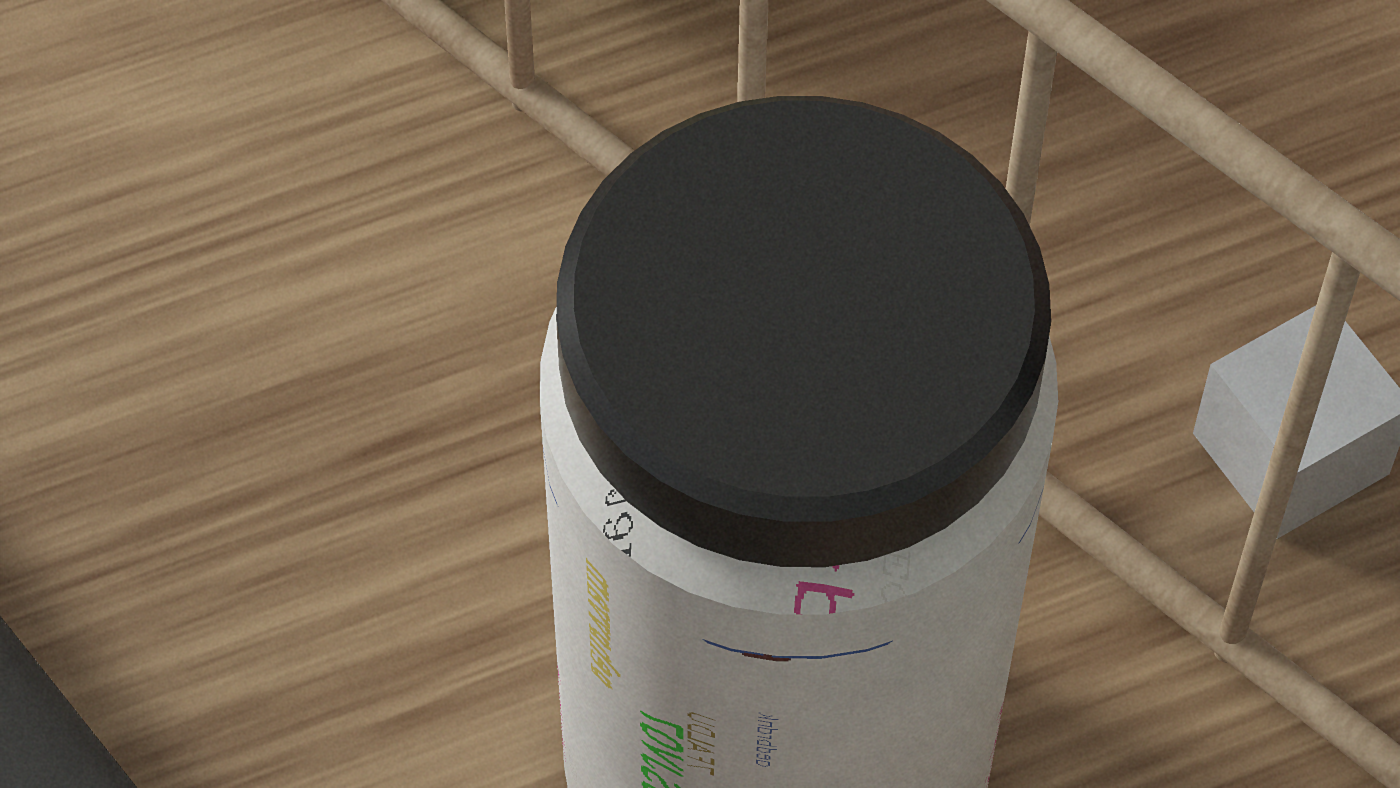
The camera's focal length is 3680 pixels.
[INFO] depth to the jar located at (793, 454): 39.8cm.
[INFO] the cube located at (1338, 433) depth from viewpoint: 52.7cm.
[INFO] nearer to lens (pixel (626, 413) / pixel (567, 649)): Pixel (626, 413).
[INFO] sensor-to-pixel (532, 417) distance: 55.1cm.
